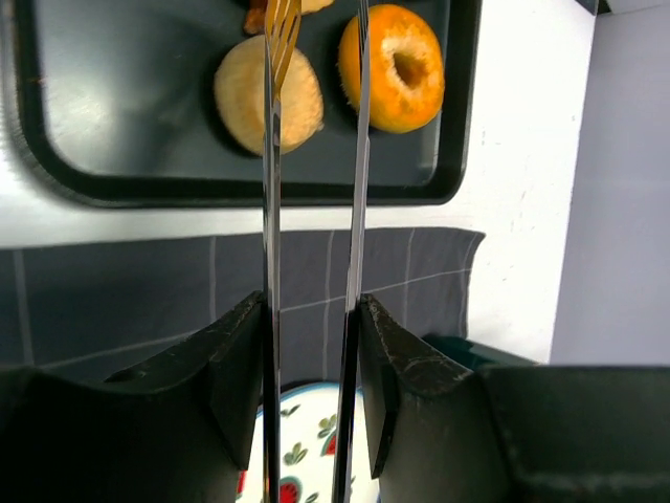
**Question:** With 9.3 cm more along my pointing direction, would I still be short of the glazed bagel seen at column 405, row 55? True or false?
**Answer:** True.

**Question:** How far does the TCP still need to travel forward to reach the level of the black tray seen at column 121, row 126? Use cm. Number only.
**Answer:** 10.5

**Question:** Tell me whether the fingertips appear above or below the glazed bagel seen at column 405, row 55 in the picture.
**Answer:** Below.

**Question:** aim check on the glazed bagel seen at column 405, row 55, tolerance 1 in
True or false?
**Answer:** False.

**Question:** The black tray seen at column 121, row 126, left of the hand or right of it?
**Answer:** left

